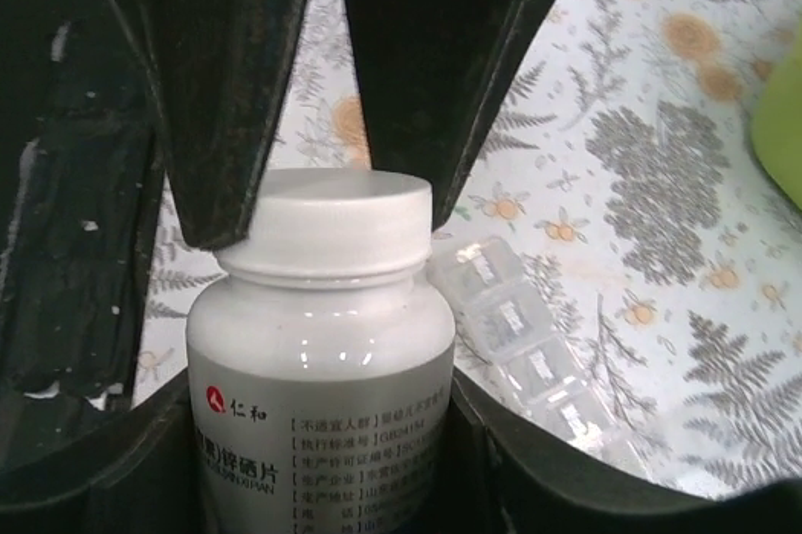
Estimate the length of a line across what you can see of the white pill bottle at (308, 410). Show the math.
True span ≈ 4.6 cm
Edge pixels: (193, 410), (445, 410)
Apparent span = 445 − 193 = 252 px
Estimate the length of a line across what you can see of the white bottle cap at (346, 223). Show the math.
True span ≈ 3.0 cm
Edge pixels: (251, 223), (430, 223)
Apparent span = 430 − 251 = 179 px
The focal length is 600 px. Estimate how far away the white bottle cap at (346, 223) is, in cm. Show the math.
Distance = focal length × true span ÷ apparent span = 600 × 3.0 ÷ 179 = 10.1 cm
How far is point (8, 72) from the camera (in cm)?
35.9
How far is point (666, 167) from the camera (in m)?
0.363
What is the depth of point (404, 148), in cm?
11.8
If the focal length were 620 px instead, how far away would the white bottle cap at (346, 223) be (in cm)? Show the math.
Distance = focal length × true span ÷ apparent span = 620 × 3.0 ÷ 179 = 10.4 cm
